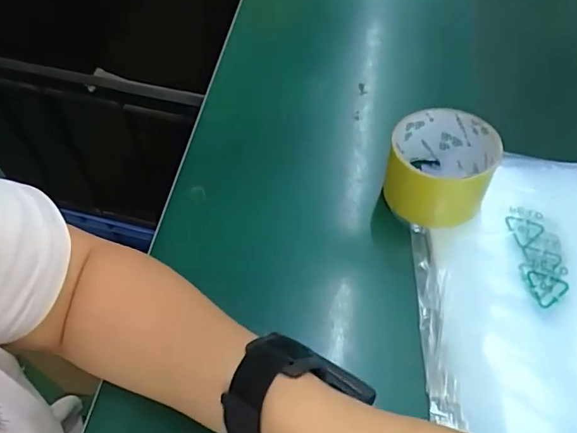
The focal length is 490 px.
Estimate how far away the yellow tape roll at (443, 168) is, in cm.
39.6
